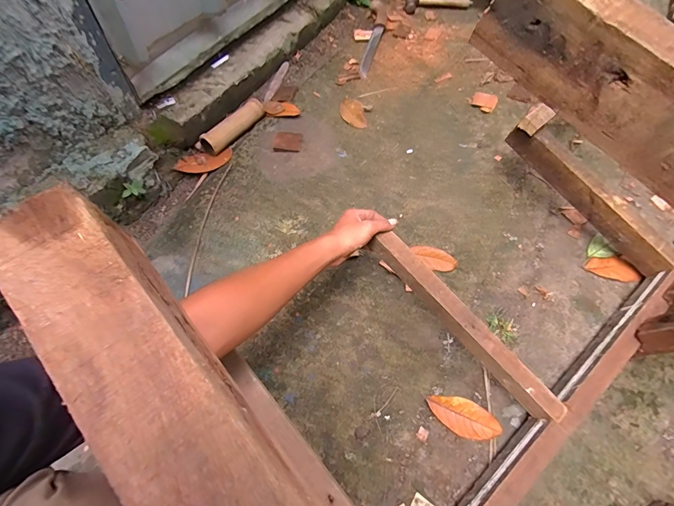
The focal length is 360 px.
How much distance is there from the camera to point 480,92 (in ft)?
3.323

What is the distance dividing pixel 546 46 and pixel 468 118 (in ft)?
2.511

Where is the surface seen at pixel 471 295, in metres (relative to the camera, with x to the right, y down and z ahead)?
(0.261, 0.082, 0.699)

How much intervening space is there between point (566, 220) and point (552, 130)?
301 mm

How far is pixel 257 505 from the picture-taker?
11.0 cm

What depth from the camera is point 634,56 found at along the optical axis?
0.714 feet

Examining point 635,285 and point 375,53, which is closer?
point 635,285

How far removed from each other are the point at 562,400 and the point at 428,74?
2.967 ft

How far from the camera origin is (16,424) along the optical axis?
8.20 inches

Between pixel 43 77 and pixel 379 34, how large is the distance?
903 millimetres

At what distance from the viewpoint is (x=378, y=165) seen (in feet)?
2.830

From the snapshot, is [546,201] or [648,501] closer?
[648,501]

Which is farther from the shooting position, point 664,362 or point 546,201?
point 546,201

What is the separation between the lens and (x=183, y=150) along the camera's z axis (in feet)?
2.890

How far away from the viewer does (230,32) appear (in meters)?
0.952

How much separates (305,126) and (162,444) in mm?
904

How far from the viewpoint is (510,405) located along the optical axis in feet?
1.960

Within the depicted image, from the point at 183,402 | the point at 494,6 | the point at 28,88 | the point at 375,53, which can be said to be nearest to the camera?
the point at 183,402

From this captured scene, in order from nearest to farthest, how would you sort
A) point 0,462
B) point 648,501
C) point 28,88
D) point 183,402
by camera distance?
point 183,402
point 0,462
point 648,501
point 28,88

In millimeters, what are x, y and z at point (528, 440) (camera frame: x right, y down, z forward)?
(276, 270, 519)

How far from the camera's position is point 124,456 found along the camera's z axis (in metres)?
0.111

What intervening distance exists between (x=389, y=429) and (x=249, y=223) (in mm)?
477

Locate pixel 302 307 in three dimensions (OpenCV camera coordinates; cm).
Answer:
(-6.4, 10.2, 67.6)
